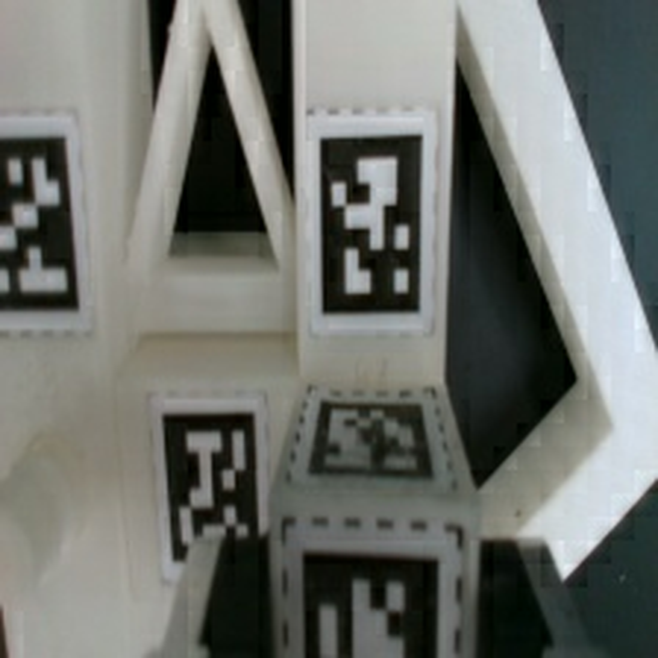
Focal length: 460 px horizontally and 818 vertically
the spot at pixel (447, 60) distance from viewpoint = 0.085 m.
farther item, the spot at pixel (74, 400) vs the spot at pixel (348, 586) = The spot at pixel (74, 400).
3D distance between the spot at pixel (447, 60) and the spot at pixel (395, 371) = 0.035 m.
the spot at pixel (74, 400)–the spot at pixel (110, 83) distance = 0.037 m.
line length the spot at pixel (198, 321) to the spot at pixel (348, 586) = 0.051 m.
camera range to the spot at pixel (198, 321) = 0.100 m.
depth reading for the spot at pixel (395, 371) = 0.094 m.
the spot at pixel (386, 69) distance from lens = 0.085 m.
